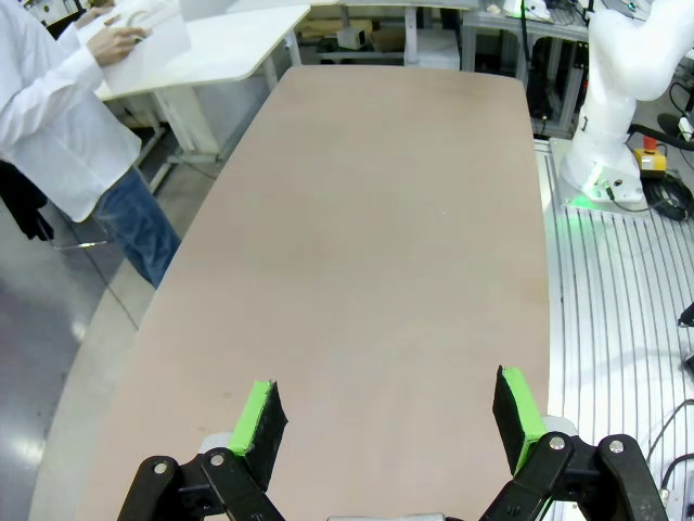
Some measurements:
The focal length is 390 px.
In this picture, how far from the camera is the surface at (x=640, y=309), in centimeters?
The surface at (x=640, y=309) sits about 63.1 cm away.
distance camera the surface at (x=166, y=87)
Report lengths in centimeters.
103.7 cm, roughly.
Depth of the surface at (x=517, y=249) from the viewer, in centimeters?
It's about 57.3 cm away.
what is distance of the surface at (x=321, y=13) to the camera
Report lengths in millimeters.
Looks like 2761 mm.
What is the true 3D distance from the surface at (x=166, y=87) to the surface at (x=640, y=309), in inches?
Around 54.9 in.
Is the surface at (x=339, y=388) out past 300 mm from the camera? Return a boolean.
True
